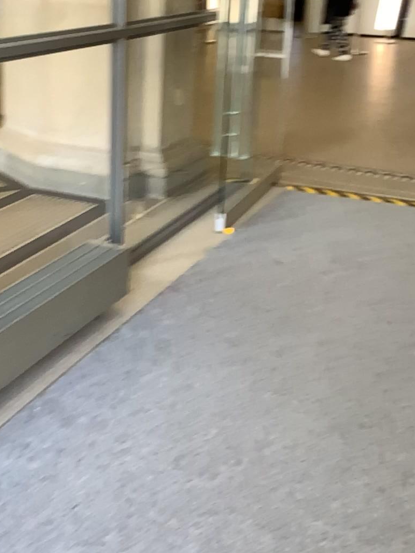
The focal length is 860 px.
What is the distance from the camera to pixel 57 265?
3.34 m

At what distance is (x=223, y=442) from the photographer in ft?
9.16

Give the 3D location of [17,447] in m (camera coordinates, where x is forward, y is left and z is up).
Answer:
(2.69, 0.59, -0.53)

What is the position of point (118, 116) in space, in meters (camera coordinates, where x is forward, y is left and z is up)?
(3.95, 0.41, 0.74)

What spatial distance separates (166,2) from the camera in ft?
15.2

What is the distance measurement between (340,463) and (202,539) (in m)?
0.57

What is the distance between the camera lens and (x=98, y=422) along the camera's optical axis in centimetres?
286

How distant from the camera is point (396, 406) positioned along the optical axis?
10.1 ft

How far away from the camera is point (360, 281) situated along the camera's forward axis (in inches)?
165

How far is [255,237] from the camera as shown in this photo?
4713 mm

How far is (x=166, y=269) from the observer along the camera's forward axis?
4237mm

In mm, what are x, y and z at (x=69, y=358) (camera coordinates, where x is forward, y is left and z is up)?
(3282, 524, -310)

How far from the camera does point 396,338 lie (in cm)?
361
